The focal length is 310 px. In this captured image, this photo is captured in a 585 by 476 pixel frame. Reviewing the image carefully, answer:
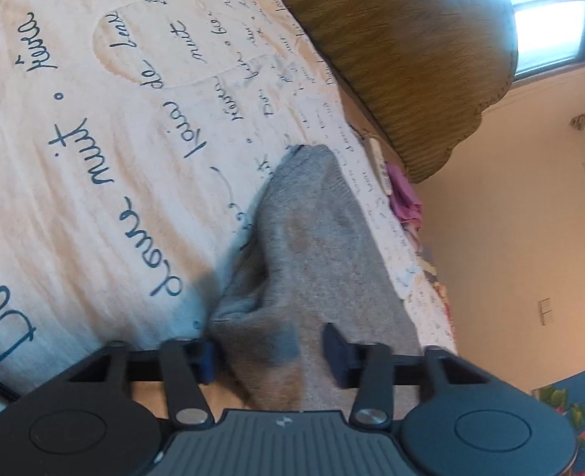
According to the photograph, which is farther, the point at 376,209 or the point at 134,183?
the point at 376,209

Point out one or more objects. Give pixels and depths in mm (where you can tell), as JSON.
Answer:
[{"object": "green padded headboard", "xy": [401, 55], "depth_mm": 917}, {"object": "white bedspread", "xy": [82, 146], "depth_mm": 100}, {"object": "grey knitted garment", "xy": [319, 244]}]

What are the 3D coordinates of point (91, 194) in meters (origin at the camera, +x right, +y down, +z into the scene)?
(-0.078, -0.018, 0.100)

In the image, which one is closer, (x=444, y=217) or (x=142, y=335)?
(x=142, y=335)

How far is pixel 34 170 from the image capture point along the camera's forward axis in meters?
0.079

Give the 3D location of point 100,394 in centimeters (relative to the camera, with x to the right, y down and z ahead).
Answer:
(-4.7, 3.7, 5.7)

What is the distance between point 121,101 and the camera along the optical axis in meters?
0.124

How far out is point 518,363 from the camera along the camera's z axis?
1.558 meters

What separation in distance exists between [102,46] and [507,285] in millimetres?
2274

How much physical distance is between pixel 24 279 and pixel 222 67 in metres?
0.217

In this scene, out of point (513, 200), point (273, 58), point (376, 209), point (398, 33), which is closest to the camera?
point (273, 58)

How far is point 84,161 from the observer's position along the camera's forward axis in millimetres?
100

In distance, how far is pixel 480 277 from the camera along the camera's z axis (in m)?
1.810

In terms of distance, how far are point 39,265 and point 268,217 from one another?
0.440 ft

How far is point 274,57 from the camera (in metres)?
0.330

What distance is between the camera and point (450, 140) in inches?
60.84

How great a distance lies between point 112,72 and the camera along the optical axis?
0.121 metres

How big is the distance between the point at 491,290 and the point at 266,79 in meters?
2.090
